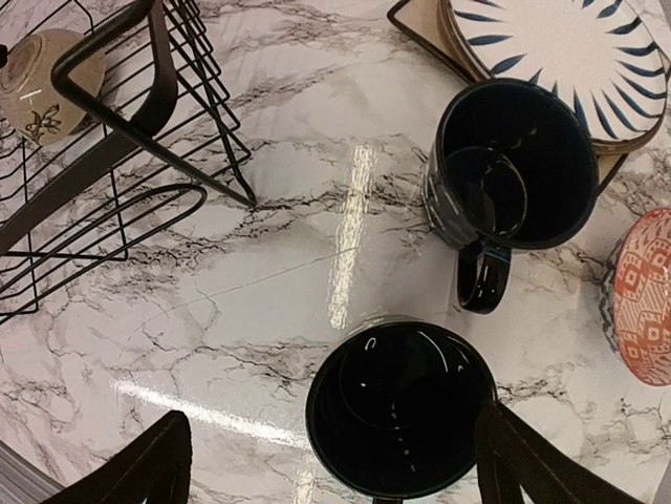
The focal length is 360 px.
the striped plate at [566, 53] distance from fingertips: 11.7 inches
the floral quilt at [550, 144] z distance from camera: not visible
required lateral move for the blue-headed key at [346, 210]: not found
